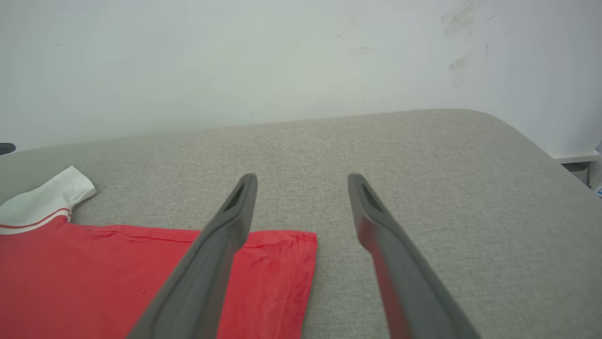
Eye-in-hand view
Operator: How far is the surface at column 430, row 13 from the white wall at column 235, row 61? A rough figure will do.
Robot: 0.40 m.
